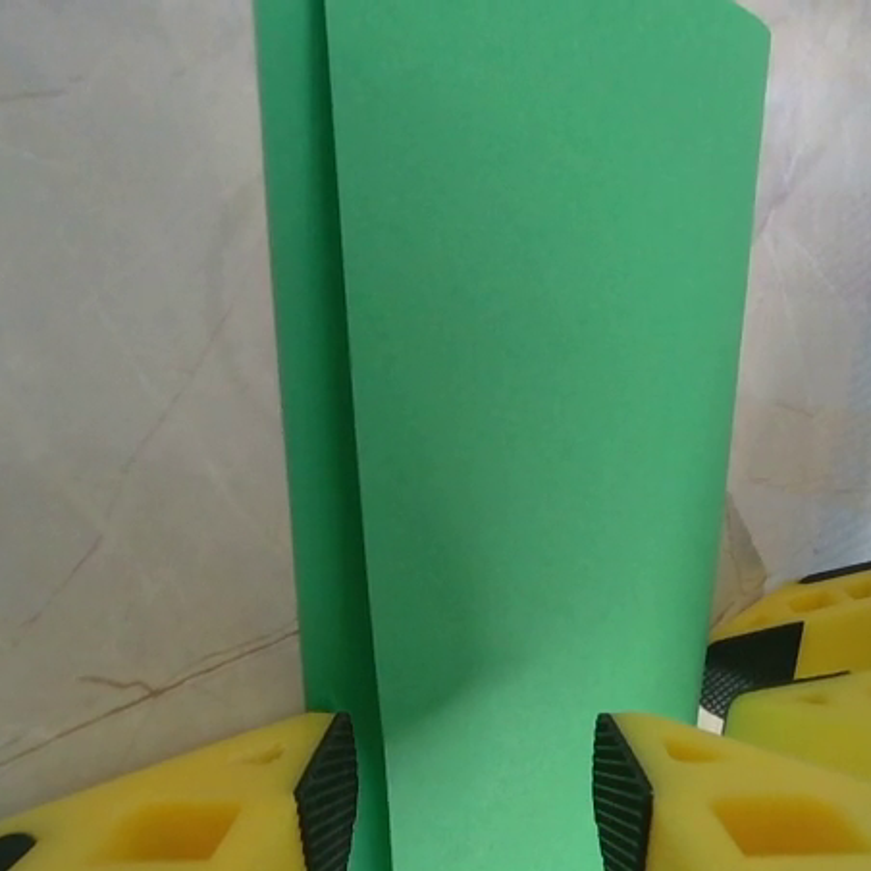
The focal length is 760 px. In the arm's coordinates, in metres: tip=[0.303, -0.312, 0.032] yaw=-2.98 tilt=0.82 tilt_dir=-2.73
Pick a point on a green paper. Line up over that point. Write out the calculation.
Green paper: at (330, 569)
Spot straight below the gripper: (411, 715)
Gap right in the picture ≈ -0.009 m
Gap up in the picture ≈ 0.024 m
Picture right, in the arm's axes = (cos(yaw), sin(yaw)) = (cos(-2.98), sin(-2.98)) = (-0.987, -0.161)
Picture up, in the arm's axes = (-sin(yaw), cos(yaw)) = (0.161, -0.987)
Move = gap right × picture right + gap up × picture up = -0.009 × (-0.987, -0.161) + 0.024 × (0.161, -0.987) = (0.013, -0.022) m
New position = tip + move = (0.303, -0.312) + (0.013, -0.022) = (0.316, -0.334) m
Length of the move = √(0.013² + (-0.022)²) = 0.026 m
Already lined up (within 0.02 m)? 0.026 ≥ 0.02, so no
